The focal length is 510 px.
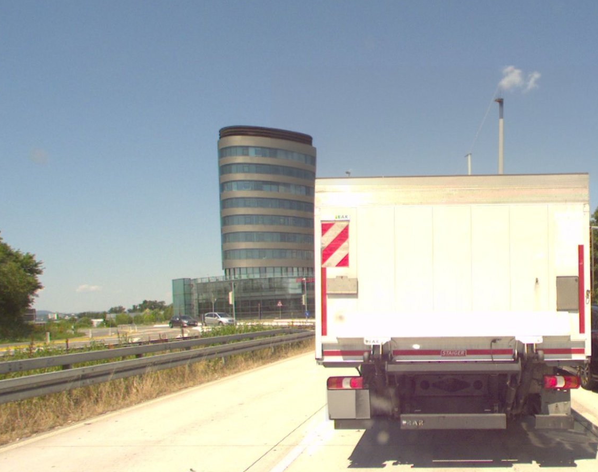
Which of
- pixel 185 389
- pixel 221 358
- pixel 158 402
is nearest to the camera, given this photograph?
pixel 158 402

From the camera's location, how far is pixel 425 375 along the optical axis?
4921mm

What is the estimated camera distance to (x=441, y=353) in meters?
4.66

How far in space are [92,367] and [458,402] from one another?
657 cm

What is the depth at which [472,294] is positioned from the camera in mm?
4797

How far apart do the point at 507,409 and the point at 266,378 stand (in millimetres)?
8197

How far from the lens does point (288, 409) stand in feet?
26.5

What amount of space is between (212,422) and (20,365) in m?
2.93

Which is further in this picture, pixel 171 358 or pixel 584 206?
pixel 171 358

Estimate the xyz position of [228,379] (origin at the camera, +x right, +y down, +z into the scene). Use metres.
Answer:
(-1.51, 3.31, 12.23)

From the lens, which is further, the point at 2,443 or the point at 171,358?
the point at 171,358

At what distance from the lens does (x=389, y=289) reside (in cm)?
489

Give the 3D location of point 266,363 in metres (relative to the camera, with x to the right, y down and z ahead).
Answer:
(-0.88, 3.83, 15.74)

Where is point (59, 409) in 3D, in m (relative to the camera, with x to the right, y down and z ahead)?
(-3.47, 2.65, 8.53)

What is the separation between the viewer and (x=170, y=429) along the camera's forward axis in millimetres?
7158

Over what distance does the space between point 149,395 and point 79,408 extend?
4.89 ft

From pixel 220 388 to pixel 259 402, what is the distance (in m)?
2.12

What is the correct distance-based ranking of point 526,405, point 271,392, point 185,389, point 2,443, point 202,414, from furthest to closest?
1. point 185,389
2. point 271,392
3. point 202,414
4. point 2,443
5. point 526,405

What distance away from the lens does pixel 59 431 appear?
7.42 metres

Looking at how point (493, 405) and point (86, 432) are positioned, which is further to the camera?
point (86, 432)

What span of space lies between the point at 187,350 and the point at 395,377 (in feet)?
24.5

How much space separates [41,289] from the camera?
71.0 meters

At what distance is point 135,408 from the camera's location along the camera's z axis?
899 centimetres
